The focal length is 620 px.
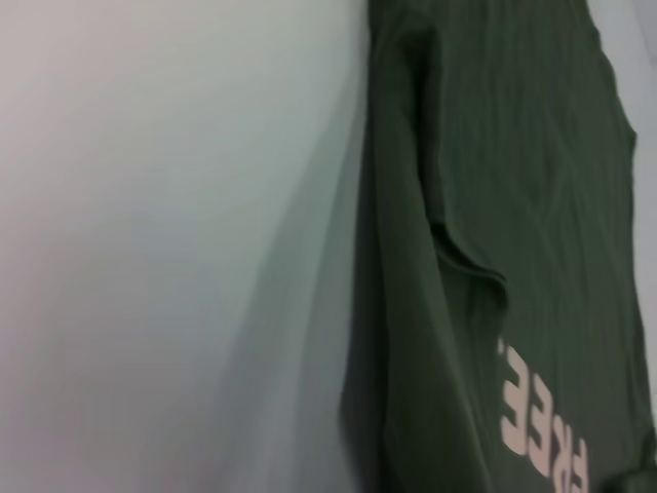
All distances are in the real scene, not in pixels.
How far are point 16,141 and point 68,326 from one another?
4.0cm

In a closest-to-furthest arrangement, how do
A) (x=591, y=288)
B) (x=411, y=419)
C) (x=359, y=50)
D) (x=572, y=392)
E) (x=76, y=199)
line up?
(x=76, y=199), (x=411, y=419), (x=359, y=50), (x=572, y=392), (x=591, y=288)

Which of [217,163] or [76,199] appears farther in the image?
[217,163]

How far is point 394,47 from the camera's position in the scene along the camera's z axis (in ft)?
0.846

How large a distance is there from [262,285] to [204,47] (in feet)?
0.231

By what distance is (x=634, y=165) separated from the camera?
0.775 meters

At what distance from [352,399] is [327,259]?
0.048 meters

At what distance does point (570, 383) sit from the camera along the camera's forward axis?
421 millimetres

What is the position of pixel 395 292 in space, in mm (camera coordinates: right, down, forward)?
(28, 16, 232)

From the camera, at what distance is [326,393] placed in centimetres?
20.2

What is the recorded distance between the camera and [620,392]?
1.745 feet

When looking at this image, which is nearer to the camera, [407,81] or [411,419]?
[411,419]

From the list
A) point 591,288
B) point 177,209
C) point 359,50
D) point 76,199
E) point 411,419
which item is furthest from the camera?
point 591,288

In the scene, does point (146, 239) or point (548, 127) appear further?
point (548, 127)

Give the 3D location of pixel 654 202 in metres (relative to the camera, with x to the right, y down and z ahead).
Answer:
(0.456, -0.066, 0.866)

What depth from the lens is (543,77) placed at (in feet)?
1.581

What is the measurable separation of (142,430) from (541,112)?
1.327ft

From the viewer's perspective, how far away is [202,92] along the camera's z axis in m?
0.177

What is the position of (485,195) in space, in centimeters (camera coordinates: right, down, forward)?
(9.0, -3.0, 34.4)

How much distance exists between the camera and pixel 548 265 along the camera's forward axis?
0.419 meters

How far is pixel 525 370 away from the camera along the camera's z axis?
35.5 centimetres
